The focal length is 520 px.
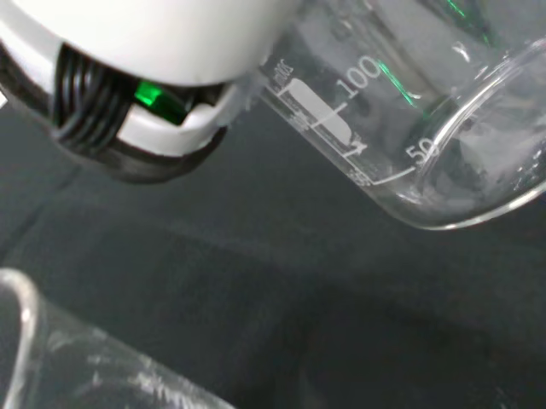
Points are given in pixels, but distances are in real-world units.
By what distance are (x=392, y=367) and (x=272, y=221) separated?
0.092 m

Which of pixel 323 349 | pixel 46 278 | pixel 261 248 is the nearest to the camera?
pixel 323 349

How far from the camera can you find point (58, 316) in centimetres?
28.2

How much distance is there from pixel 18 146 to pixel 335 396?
0.396 metres

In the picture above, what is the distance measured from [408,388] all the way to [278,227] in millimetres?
94

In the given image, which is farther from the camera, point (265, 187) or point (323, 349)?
point (265, 187)

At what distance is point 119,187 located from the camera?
33.0 cm

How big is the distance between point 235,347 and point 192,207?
9.4 cm

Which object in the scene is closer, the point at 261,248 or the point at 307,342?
the point at 307,342

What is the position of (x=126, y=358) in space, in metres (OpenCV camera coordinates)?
(-0.067, 0.069, 0.236)

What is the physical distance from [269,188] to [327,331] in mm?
87

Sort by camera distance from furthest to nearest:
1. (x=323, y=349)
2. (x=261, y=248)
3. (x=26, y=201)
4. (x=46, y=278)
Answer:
(x=26, y=201)
(x=46, y=278)
(x=261, y=248)
(x=323, y=349)

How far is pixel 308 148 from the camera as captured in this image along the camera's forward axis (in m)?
0.256

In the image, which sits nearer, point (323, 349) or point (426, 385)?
point (426, 385)

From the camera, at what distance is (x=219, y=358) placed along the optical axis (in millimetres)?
208

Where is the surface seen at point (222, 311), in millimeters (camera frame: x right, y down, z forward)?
(-23, 45, 222)

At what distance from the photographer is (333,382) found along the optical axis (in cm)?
17.7

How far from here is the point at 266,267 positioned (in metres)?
0.224

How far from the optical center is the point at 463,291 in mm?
172

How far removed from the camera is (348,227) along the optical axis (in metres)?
0.213

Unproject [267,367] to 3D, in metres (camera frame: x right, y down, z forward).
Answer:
(-0.003, 0.060, 0.194)

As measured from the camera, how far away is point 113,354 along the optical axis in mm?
241

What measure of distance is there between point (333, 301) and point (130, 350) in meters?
0.102
